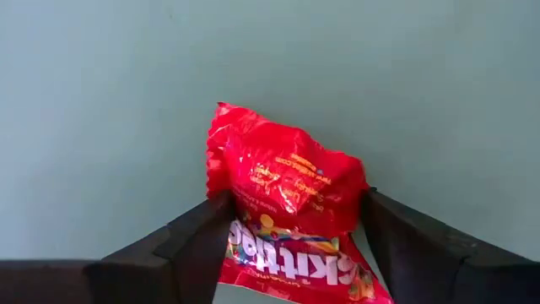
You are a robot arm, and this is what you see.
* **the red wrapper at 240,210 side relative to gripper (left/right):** left
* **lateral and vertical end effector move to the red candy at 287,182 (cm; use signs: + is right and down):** -1, -2
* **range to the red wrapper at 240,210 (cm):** 9
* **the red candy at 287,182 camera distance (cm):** 8
